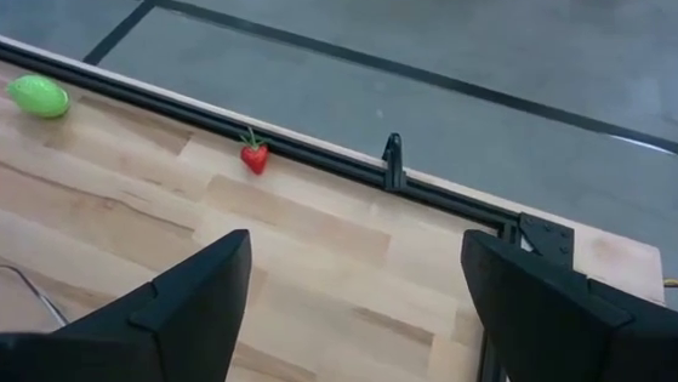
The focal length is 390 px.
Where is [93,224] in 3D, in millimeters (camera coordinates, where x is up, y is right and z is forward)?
(-38, -274, 433)

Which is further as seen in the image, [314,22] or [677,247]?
[314,22]

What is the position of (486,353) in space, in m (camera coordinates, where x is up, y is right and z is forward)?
(-0.158, 0.144, 0.388)

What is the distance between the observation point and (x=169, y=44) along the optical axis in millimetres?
1821

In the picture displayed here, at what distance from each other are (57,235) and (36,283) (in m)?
0.05

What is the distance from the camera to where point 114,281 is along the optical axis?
1.328ft

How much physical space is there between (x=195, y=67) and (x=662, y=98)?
2233 millimetres

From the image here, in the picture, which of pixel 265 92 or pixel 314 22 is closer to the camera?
pixel 265 92

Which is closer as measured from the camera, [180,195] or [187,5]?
[180,195]

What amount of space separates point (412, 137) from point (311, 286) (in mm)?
1331

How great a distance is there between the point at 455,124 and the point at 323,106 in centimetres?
58.4

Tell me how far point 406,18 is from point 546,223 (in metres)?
1.90

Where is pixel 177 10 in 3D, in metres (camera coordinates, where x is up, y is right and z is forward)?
(0.924, -0.826, 1.964)

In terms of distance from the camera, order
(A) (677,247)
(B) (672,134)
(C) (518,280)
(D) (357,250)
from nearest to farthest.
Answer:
(C) (518,280) → (D) (357,250) → (A) (677,247) → (B) (672,134)

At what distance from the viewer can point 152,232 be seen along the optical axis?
0.43 metres

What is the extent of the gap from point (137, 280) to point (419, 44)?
1892 mm

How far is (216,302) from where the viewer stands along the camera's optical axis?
7.9 cm

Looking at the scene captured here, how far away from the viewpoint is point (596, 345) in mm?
63

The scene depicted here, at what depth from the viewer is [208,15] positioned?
1.96 metres

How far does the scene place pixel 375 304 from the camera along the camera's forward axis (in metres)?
0.41

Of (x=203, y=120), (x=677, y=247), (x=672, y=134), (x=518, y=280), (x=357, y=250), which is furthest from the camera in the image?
(x=672, y=134)

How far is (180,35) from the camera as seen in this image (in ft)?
6.10

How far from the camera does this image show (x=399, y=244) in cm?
45.1
